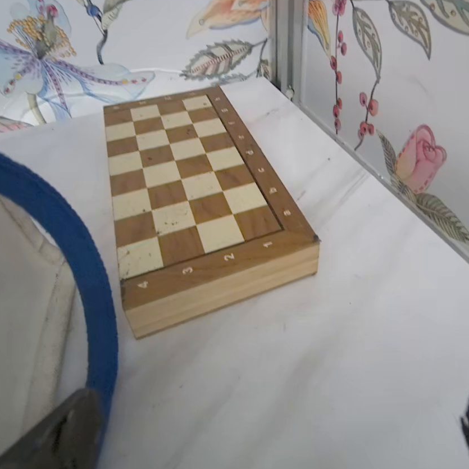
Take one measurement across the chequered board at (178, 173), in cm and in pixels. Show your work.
True span ~ 10.0 cm
Endpoints: (111, 195), (241, 154)
Span in pixels = sqrt((241 - 111)**2 + (195 - 154)**2) = 136 px
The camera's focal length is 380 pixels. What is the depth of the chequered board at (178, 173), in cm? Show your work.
Depth = focal length * true span / span in pixels = 380 * 10.0 / 136 = 27.9 cm
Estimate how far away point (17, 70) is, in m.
0.419
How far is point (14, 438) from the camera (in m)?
0.170
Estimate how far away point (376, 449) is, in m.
0.181
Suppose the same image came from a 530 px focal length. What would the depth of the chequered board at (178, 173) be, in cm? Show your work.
Depth = focal length * true span / span in pixels = 530 * 10.0 / 136 = 39.0 cm
